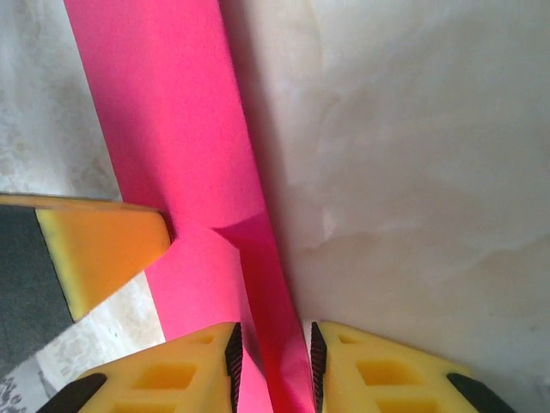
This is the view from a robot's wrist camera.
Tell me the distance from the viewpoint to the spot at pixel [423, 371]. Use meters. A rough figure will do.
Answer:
0.06 meters from the camera.
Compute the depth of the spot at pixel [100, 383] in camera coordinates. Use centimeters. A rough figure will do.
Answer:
Somewhere near 6 centimeters.
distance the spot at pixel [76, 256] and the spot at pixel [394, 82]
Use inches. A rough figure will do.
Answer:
~4 inches
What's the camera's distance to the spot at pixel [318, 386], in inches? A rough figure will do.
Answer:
I'd say 3 inches.
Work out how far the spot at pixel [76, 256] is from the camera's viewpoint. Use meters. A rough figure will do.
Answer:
I'd say 0.10 meters.
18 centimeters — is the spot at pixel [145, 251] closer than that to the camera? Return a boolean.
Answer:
True
